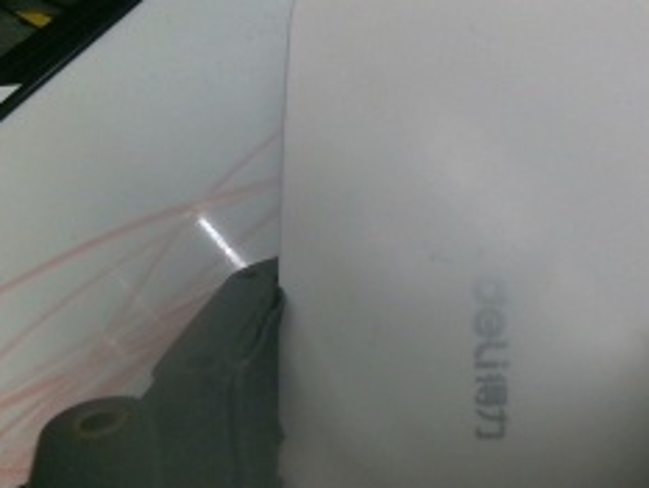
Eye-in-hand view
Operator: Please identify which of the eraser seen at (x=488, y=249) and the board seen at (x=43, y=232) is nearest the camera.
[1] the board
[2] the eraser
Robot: 2
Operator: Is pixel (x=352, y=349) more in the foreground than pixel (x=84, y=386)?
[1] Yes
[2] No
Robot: 1
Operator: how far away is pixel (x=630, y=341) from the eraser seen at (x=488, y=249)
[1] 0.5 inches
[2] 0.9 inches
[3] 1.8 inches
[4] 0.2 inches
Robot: 2
